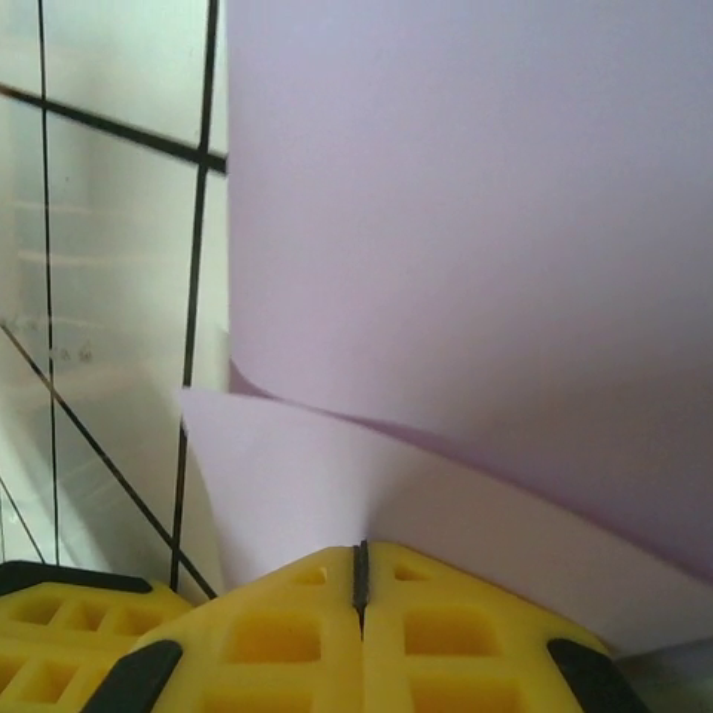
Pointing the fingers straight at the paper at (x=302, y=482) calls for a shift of 0.011 metres to the left and 0.004 metres up.
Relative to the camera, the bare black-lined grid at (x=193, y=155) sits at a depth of 0.120 metres.
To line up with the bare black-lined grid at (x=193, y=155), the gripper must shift left.
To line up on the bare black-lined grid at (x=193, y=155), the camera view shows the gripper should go up.
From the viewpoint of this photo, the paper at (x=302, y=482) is 0.109 metres away.
